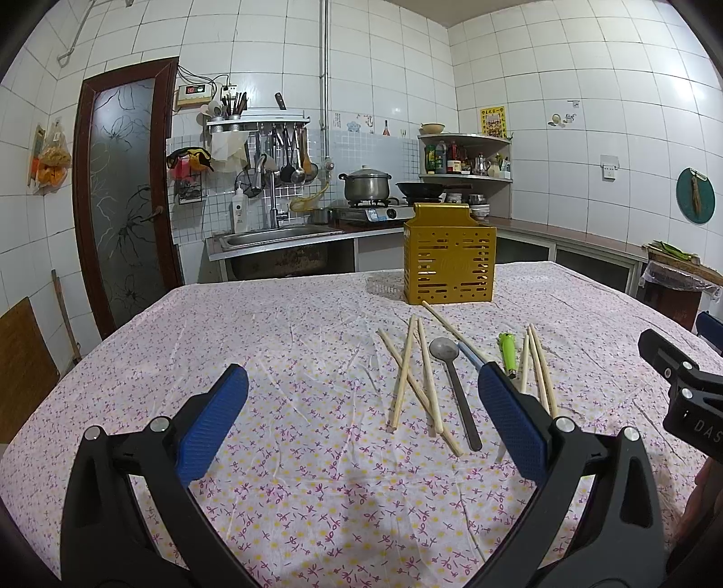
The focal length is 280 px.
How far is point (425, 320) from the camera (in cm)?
40.2
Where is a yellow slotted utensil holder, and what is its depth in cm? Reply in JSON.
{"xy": [448, 249], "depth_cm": 43.3}
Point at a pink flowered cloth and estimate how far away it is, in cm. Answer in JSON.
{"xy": [317, 497], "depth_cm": 14.7}
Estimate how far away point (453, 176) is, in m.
1.882
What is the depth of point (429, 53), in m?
1.746
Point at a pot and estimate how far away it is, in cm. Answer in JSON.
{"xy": [362, 184], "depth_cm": 138.2}
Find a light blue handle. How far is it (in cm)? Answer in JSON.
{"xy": [465, 350], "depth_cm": 31.4}
